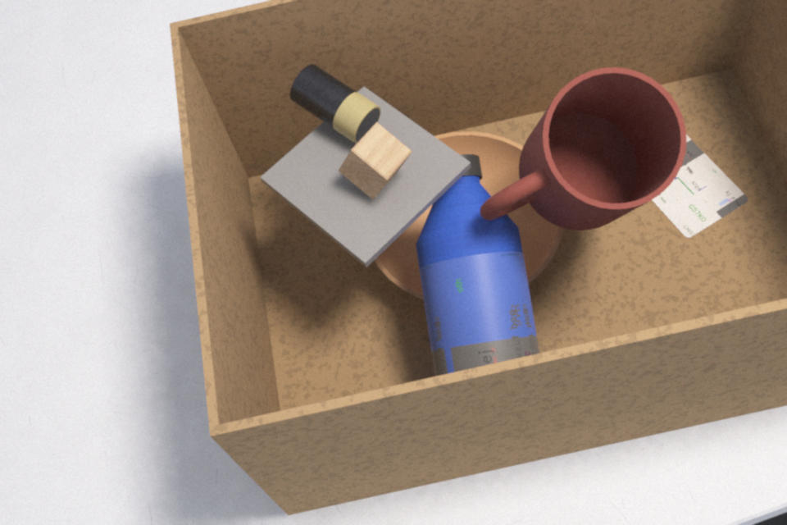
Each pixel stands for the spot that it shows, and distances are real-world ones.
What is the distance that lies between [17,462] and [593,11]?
48.5 centimetres

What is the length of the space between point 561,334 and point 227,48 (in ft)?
0.93

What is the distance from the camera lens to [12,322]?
0.67 meters

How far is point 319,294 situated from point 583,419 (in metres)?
0.21

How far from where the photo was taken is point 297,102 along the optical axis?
1.839ft

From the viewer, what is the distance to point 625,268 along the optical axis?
63.3 centimetres

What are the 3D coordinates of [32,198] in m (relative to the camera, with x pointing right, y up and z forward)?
(-0.279, 0.049, 0.721)

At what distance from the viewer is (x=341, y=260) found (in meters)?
0.66

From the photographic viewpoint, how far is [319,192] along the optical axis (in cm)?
55.0

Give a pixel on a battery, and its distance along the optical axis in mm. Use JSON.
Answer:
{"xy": [334, 102], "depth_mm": 547}

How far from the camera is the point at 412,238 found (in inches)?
25.89

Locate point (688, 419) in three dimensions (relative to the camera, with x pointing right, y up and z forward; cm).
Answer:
(17.9, -9.5, 56.6)

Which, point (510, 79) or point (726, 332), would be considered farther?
point (510, 79)

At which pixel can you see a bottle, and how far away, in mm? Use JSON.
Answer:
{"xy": [474, 281], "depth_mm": 533}

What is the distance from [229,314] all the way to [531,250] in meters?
0.22

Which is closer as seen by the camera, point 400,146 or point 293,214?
point 400,146

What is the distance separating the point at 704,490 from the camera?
1.848 ft

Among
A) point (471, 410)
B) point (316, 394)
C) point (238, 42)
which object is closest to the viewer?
point (471, 410)

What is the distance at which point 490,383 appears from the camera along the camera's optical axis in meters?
0.45
